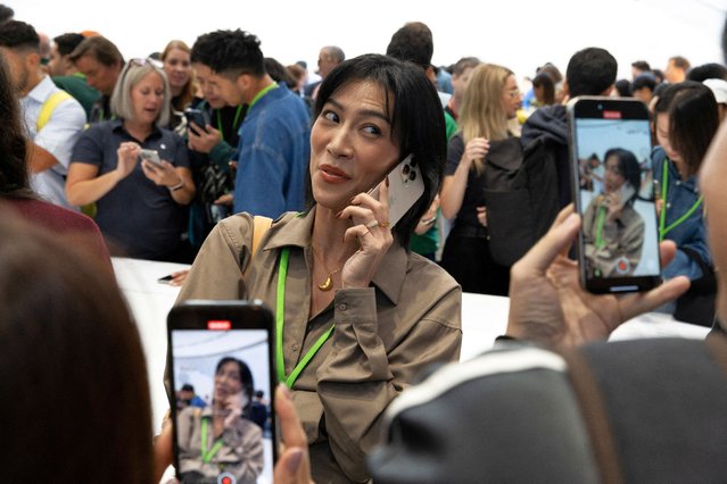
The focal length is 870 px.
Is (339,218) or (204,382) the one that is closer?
(204,382)

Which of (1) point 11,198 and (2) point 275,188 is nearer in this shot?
(1) point 11,198

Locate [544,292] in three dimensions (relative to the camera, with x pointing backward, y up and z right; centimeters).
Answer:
(-104, -6, 22)

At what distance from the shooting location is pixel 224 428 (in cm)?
100

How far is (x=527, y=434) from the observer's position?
0.55m

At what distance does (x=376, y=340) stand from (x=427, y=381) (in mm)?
1071

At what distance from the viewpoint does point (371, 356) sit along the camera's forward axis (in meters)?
1.61

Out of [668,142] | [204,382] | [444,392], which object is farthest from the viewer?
[668,142]

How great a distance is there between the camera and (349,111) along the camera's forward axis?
6.28ft

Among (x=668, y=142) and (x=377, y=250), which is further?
(x=668, y=142)

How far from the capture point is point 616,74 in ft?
13.0

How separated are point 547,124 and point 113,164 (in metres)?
1.91

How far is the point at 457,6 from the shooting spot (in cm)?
1520

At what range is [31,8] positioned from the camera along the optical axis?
11023 mm

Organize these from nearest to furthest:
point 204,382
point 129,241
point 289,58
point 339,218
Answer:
point 204,382, point 339,218, point 129,241, point 289,58

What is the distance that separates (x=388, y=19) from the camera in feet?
48.1

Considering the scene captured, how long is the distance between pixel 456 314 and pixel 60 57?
504 centimetres

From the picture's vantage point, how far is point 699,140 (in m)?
3.13

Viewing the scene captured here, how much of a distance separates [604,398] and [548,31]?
16.1 m

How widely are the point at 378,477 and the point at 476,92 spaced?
3.67 m

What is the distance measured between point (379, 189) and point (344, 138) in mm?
154

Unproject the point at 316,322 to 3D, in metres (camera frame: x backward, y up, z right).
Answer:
(-1.76, -0.16, -0.09)

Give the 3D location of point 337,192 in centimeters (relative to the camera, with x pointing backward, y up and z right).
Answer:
(-190, 11, -6)
